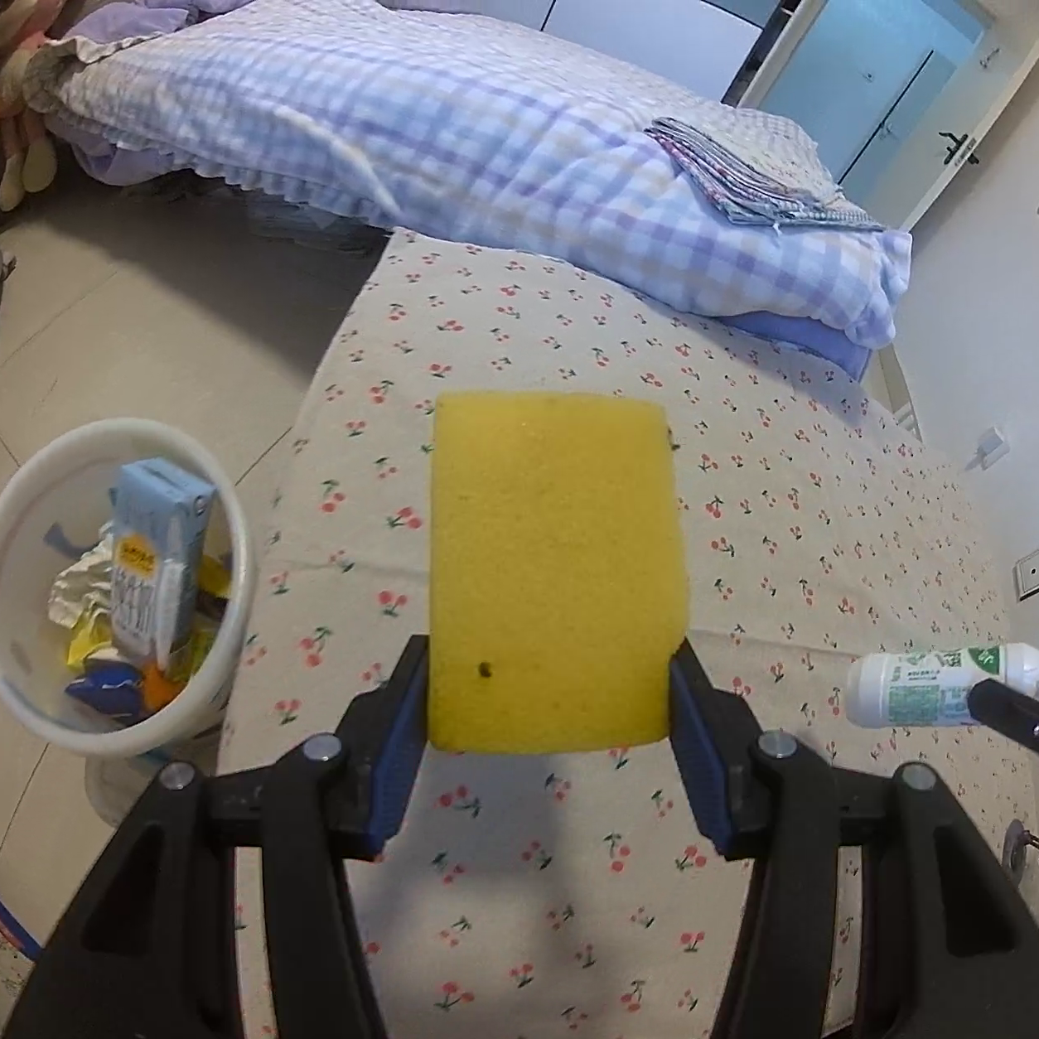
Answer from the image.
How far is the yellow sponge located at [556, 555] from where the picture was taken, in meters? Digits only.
0.108
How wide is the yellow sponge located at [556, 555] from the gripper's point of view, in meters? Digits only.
0.057
